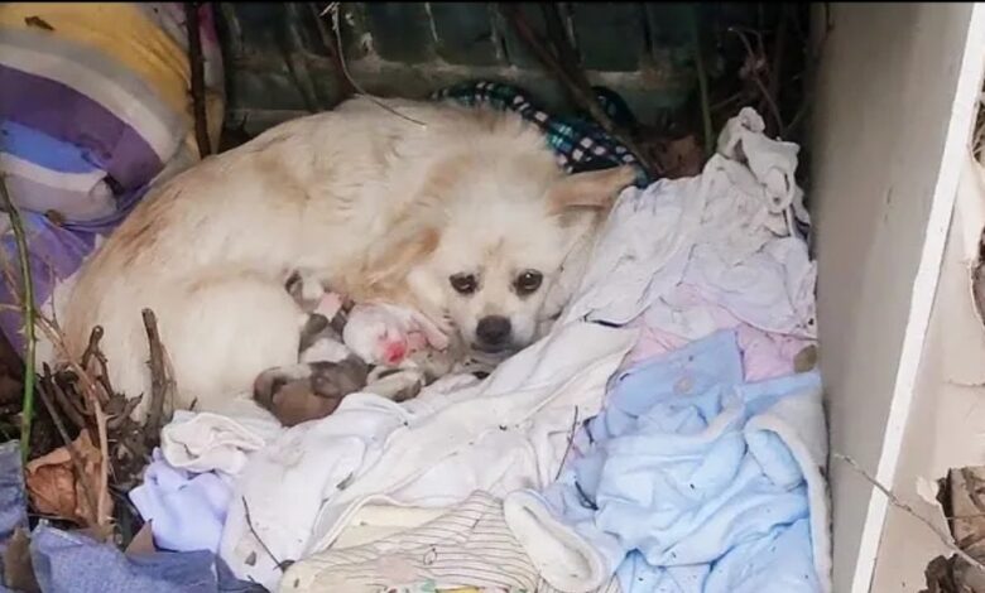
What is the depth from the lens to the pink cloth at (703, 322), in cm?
198.6
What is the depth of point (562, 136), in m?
2.252
